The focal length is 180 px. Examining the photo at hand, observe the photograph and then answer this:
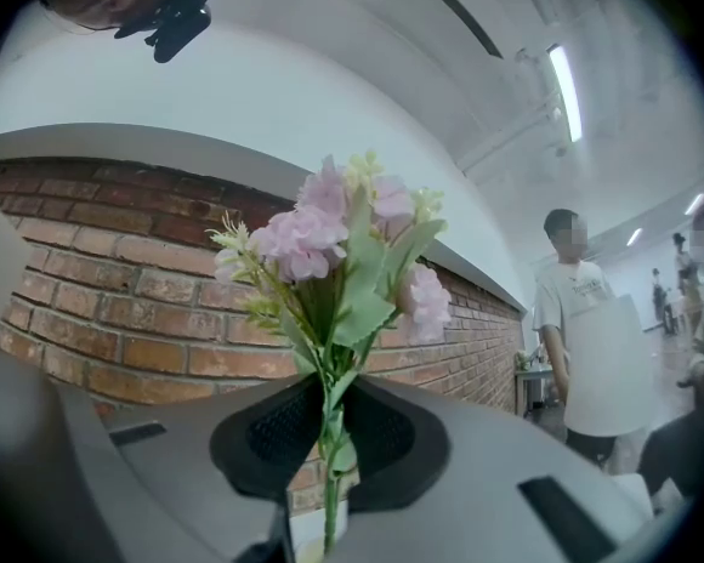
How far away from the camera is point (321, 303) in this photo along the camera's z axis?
0.091 metres

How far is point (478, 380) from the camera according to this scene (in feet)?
2.433

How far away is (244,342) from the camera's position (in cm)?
28.2

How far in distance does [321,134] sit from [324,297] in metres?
0.479

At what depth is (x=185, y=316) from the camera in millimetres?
235

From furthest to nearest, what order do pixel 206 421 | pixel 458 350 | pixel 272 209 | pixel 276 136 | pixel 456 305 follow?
1. pixel 456 305
2. pixel 458 350
3. pixel 272 209
4. pixel 276 136
5. pixel 206 421

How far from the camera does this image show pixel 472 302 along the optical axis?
0.914m

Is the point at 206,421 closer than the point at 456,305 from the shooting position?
Yes

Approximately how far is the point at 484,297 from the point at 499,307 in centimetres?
38.9

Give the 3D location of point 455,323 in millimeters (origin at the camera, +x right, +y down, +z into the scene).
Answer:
(448, 177, 728)

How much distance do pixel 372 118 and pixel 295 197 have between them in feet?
2.077

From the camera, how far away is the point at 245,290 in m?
0.312

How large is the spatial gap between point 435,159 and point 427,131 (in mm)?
853

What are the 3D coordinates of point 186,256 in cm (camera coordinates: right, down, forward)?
(-30.0, -4.8, 26.1)

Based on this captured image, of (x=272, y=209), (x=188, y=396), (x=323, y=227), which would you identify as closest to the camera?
(x=323, y=227)

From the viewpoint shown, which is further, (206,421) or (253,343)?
(253,343)

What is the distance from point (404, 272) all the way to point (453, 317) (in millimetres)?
772

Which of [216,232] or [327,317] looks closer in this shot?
[327,317]

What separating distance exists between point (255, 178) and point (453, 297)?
0.847 metres

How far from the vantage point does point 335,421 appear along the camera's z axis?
0.305 ft

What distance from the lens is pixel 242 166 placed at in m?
0.281

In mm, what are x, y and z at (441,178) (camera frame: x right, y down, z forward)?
(492, -562, 890)

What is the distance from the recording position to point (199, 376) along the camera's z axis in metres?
0.220
